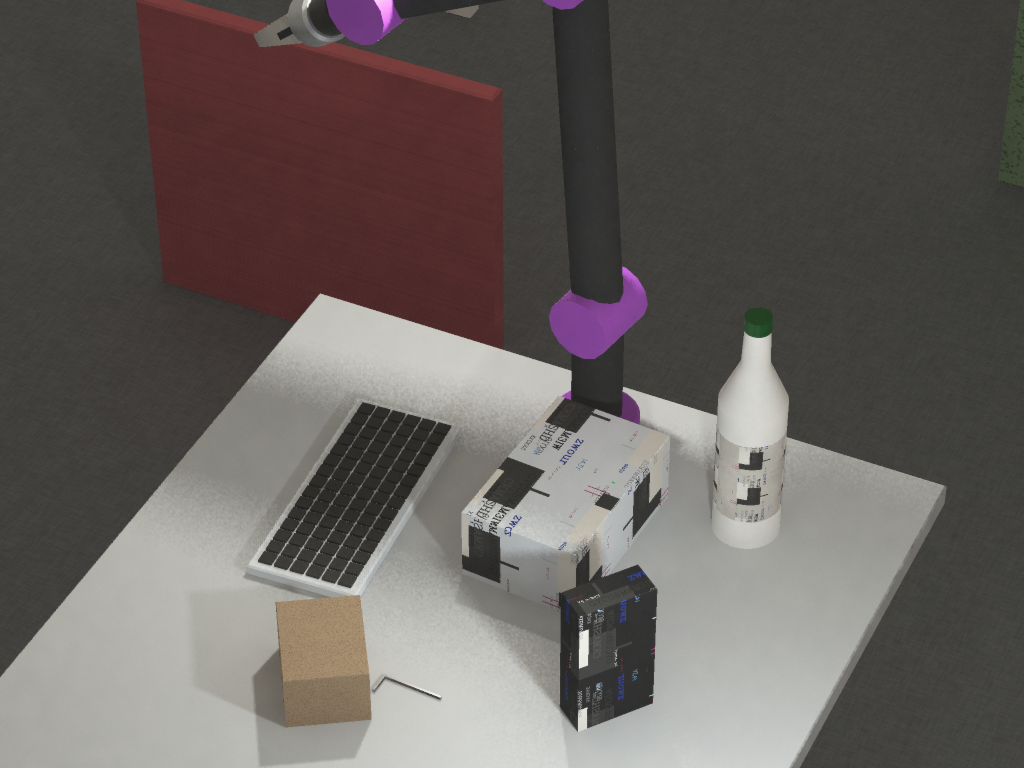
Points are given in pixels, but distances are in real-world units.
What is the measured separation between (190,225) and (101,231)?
0.928 ft

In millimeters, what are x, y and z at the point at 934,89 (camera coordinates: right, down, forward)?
(765, -533, 5596)

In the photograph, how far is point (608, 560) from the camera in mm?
3359

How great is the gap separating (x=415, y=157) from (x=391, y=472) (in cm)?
134.8

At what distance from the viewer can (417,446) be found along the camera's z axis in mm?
3510

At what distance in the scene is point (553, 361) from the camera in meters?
5.024

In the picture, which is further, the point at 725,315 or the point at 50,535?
the point at 725,315

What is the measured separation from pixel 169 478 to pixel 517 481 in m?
0.419

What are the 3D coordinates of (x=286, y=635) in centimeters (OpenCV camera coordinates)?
(-23.4, 26.1, 321.1)

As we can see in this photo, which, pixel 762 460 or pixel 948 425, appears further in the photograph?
pixel 948 425

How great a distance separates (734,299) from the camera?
514.3 centimetres

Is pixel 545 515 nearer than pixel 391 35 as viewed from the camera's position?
Yes

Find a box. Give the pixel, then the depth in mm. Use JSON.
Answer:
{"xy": [565, 503], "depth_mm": 3325}

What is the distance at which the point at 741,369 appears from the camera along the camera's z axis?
327.6 cm

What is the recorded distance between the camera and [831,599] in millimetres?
3346

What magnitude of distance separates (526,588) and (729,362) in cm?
173.7

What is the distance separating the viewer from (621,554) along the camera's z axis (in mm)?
3391

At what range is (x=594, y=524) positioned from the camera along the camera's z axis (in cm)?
330.0
